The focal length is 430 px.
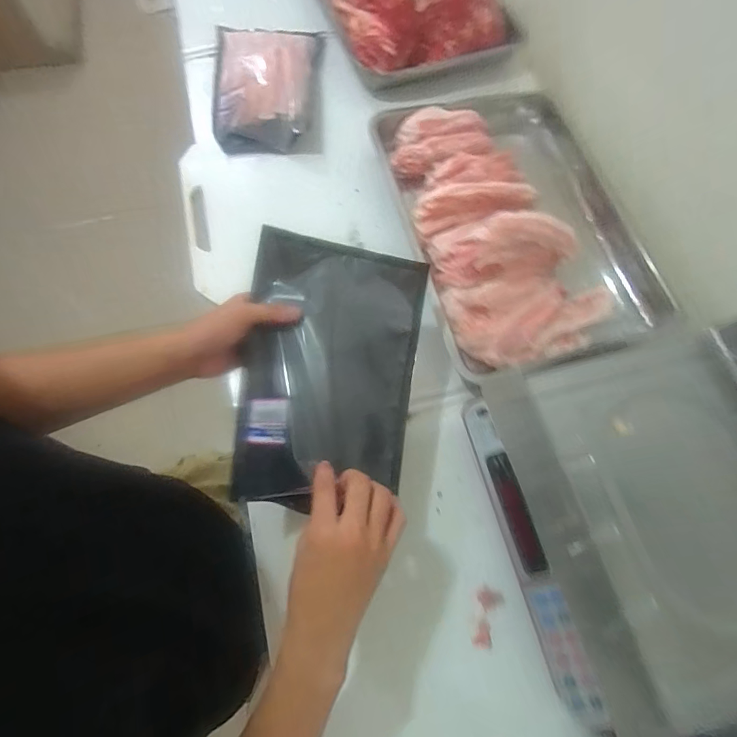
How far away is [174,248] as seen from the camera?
203.4 centimetres

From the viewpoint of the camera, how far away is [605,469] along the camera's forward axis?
463mm

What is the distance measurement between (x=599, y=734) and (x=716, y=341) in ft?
1.48

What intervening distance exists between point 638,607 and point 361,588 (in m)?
0.28

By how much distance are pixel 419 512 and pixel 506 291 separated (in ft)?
1.04

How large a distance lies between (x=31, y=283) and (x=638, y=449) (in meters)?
2.42

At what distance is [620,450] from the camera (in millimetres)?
472

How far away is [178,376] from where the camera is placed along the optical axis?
45.8cm

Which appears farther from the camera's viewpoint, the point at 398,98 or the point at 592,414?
the point at 398,98

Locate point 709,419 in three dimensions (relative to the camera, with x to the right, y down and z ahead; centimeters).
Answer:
(38.6, 5.7, 48.1)

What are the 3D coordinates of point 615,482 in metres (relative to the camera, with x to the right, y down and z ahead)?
(0.265, 0.122, 0.459)

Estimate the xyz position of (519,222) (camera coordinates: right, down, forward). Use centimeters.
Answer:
(19.7, -19.1, 55.3)

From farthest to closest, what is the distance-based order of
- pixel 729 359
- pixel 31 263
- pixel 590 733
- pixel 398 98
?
pixel 31 263
pixel 398 98
pixel 729 359
pixel 590 733

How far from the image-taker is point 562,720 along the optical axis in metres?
0.45

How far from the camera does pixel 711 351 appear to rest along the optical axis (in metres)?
0.51

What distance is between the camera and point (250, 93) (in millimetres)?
726

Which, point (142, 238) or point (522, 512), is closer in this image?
point (522, 512)

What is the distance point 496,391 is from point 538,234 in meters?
0.22

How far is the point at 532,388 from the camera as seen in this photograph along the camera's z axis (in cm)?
49.0

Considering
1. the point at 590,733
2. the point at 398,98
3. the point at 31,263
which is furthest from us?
the point at 31,263

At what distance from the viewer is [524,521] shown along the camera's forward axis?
1.579 feet

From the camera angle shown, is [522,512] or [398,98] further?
[398,98]

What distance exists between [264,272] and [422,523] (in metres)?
0.36
